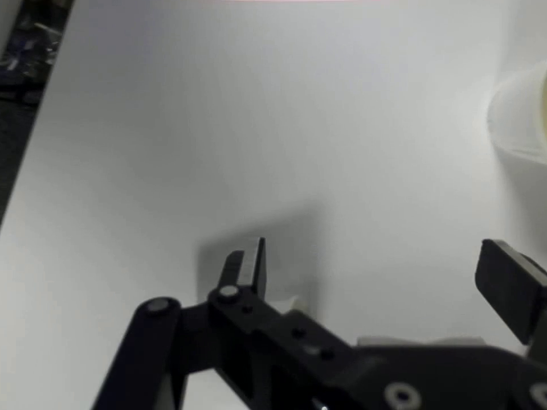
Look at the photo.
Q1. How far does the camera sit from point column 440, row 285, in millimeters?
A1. 302 millimeters.

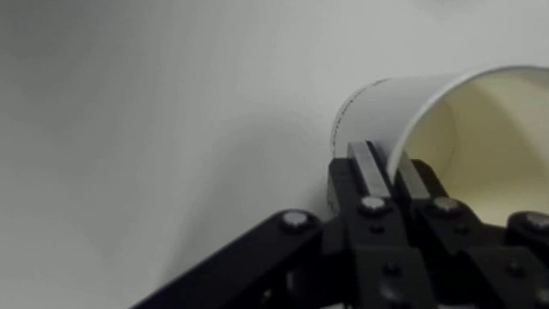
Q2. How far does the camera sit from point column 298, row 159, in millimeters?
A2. 330 millimeters.

